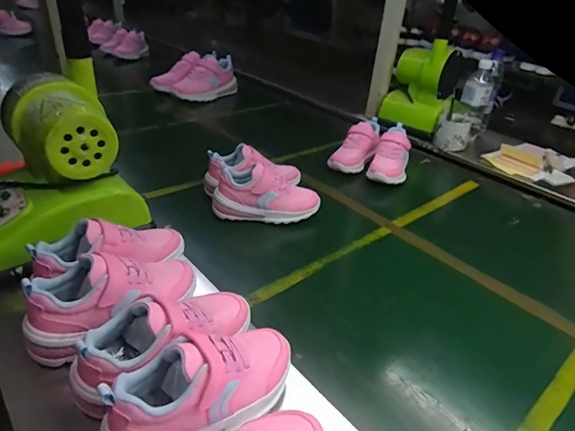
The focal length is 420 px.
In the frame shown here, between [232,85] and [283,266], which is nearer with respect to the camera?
[283,266]

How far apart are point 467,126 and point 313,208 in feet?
1.756

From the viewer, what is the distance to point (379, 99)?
47.93 inches

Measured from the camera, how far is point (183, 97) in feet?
4.360

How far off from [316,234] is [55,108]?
0.486m

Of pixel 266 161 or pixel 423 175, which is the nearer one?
pixel 266 161

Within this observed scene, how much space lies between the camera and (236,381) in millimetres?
399

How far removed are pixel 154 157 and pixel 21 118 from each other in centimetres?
72.7

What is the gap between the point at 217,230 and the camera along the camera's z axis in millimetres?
765

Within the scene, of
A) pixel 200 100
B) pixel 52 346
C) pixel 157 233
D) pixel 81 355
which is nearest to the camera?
pixel 81 355

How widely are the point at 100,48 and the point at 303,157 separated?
116.2cm

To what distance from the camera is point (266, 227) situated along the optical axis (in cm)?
80.1

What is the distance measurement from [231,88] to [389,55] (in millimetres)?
550

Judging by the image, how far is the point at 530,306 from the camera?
0.663 metres

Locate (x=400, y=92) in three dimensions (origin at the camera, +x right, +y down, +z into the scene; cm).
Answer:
(31.2, -33.9, 116.2)

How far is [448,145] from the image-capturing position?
1.066 meters

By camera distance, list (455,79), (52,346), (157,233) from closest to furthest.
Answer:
(52,346) → (157,233) → (455,79)

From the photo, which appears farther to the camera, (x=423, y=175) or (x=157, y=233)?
(x=423, y=175)

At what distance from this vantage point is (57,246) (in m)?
0.536

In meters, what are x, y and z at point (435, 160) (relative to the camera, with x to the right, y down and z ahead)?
(0.409, -0.151, 1.160)

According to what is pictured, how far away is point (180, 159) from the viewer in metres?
1.408

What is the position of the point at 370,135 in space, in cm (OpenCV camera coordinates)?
(19.4, -18.9, 98.6)

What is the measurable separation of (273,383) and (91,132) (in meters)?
0.407
